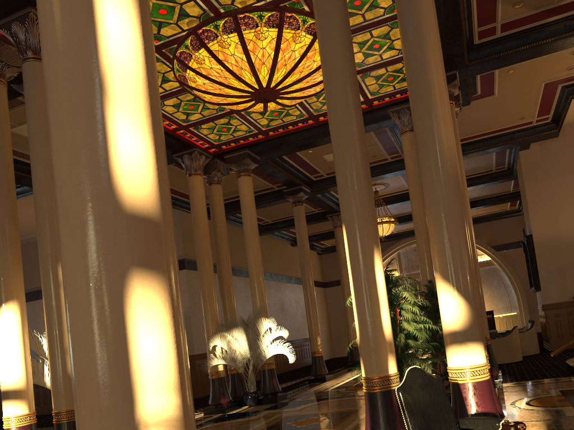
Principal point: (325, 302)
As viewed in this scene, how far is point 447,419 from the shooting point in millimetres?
3185

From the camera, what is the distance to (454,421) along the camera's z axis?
3.26m

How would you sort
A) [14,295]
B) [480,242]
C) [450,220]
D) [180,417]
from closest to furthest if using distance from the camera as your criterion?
[180,417] → [450,220] → [14,295] → [480,242]

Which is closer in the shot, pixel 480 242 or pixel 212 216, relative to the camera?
pixel 212 216

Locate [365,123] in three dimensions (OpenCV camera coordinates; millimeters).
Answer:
(839, -4011, 10953)

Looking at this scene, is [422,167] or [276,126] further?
[276,126]

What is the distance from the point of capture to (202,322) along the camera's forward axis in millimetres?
15637

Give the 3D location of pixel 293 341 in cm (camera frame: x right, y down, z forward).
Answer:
(-144, 184, 2239)

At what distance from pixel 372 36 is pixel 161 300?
8046 millimetres

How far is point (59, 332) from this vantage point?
19.5ft

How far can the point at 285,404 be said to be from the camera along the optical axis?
10.5 metres

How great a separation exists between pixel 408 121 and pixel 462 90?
47.2 inches

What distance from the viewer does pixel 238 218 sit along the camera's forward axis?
1821 cm

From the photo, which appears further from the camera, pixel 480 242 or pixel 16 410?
pixel 480 242

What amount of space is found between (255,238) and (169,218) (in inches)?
392

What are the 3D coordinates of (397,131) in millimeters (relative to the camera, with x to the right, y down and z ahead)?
(1654, -4034, 11523)

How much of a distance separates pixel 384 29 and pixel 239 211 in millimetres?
9405

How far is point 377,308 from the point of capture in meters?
4.66

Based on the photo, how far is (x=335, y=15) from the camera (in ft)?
15.9

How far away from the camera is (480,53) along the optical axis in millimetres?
8899

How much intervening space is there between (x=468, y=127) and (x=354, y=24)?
5.97 m

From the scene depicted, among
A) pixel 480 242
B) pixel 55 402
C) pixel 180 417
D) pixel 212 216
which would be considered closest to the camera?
pixel 180 417

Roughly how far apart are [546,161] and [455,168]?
11.2m
